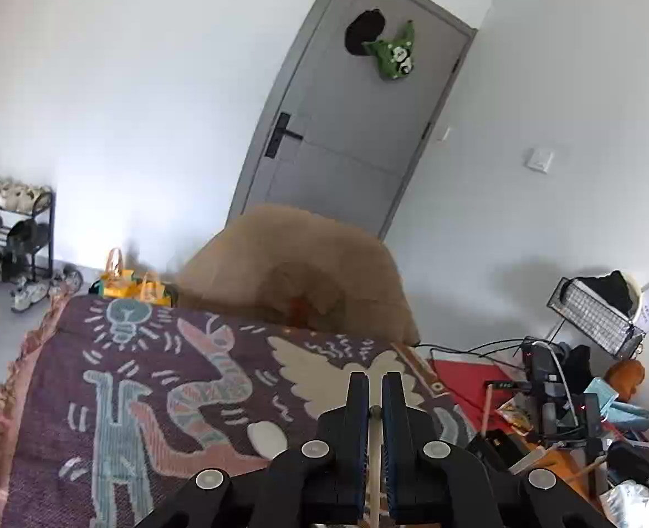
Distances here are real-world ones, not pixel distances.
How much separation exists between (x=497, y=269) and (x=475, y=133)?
69.6cm

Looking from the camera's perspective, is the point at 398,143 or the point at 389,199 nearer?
the point at 398,143

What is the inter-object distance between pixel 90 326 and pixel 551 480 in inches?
21.91

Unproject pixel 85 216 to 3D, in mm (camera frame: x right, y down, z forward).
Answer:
(-1301, -282, 1503)

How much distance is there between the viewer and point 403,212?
186.0cm

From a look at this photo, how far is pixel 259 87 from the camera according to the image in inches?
58.32

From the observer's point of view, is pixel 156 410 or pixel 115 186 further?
pixel 115 186

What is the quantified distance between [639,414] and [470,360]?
0.469 meters

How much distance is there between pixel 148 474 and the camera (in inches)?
10.67

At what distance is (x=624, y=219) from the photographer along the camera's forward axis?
0.693m

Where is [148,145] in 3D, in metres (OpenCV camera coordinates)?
(-0.884, -0.594, 1.464)

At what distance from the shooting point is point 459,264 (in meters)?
1.348

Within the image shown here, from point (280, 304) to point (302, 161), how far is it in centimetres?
110.9

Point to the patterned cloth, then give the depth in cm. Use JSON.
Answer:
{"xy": [149, 408], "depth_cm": 35.2}

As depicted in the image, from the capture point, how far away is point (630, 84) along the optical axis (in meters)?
0.666

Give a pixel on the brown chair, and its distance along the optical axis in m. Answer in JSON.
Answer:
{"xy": [293, 269], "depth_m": 0.793}

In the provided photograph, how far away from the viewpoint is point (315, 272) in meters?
0.806

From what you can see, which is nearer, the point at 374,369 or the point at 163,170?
the point at 374,369

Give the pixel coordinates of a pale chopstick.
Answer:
(373, 497)

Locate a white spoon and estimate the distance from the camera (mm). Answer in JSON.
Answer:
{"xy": [266, 437], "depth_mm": 362}

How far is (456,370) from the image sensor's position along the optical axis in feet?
2.280
